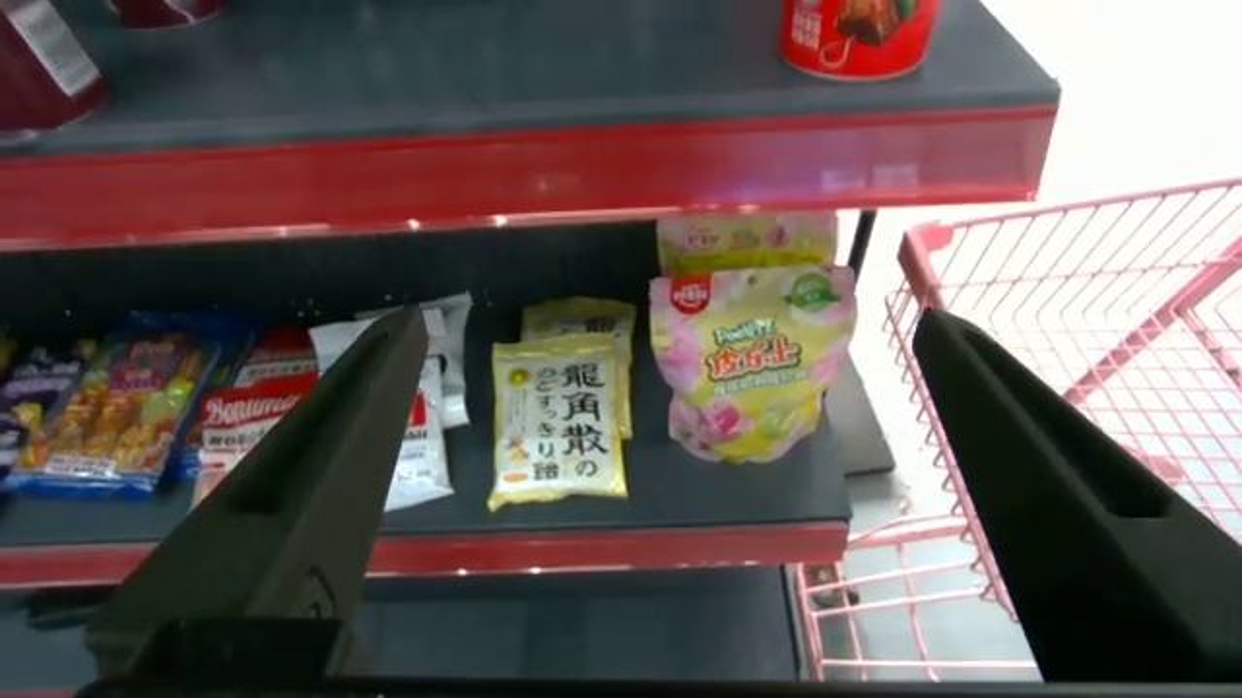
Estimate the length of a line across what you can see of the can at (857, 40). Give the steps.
Physical size ≈ 6.0 cm
Opposite edges: (783, 40), (928, 40)
Apparent size = 928 - 783 = 145 px
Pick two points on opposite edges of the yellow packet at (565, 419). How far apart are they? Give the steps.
Physical size ≈ 11.9 cm
Opposite edges: (495, 425), (613, 416)
Apparent size = sqrt((613 - 495)^2 + (425 - 416)^2) = 118 px
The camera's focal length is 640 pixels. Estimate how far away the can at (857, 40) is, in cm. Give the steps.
Depth = focal length * physical size / apparent size = 640 * 6.0 / 145 = 26.5 cm
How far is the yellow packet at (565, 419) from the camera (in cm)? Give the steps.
Depth = focal length * physical size / apparent size = 640 * 11.9 / 118 = 64.5 cm
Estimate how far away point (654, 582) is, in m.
0.945
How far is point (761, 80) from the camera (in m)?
0.277
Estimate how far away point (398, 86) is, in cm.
29.6
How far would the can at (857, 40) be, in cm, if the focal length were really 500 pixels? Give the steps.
Depth = focal length * physical size / apparent size = 500 * 6.0 / 145 = 20.7 cm
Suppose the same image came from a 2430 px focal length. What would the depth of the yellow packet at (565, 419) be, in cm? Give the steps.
Depth = focal length * physical size / apparent size = 2430 * 11.9 / 118 = 245.1 cm
